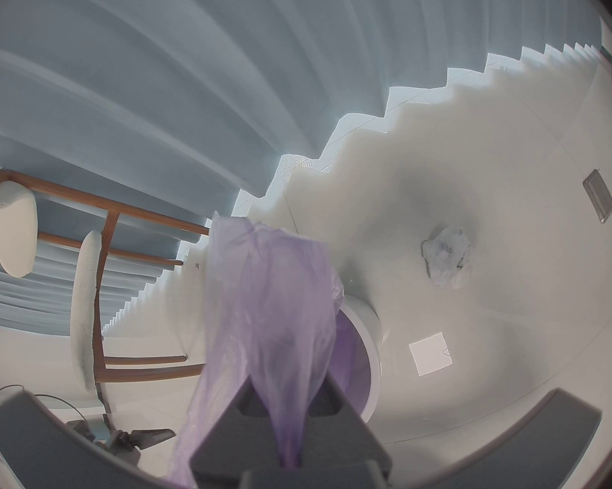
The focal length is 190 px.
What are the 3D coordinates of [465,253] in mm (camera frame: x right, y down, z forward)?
(271, 14, 275)

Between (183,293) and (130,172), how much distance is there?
549 millimetres

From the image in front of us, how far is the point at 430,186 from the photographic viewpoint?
394 millimetres

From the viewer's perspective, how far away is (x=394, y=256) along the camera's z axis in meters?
0.41

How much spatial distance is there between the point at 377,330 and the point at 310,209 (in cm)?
33.4

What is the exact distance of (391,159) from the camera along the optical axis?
17.39 inches

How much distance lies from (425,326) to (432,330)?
0.058 ft

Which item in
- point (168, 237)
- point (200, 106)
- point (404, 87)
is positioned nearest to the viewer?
point (200, 106)

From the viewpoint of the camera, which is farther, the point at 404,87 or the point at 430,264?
the point at 404,87

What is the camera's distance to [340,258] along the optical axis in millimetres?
463

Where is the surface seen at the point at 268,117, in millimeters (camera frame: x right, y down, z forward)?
(-85, -302, 404)

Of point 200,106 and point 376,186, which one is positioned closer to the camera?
point 200,106

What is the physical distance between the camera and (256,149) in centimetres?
48.8

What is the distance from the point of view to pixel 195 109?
0.32m

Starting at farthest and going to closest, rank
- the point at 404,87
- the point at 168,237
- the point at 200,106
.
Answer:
the point at 168,237, the point at 404,87, the point at 200,106

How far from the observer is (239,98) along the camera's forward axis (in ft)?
1.12

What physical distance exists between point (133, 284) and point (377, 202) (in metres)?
1.22

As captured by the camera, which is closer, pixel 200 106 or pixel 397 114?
pixel 200 106

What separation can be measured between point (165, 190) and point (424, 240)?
657mm

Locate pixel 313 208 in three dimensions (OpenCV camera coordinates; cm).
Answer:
(2.1, -9.4, 50.5)

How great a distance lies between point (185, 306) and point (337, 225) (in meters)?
0.69

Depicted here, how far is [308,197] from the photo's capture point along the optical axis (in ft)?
1.69

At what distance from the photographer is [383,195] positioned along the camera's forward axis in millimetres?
439
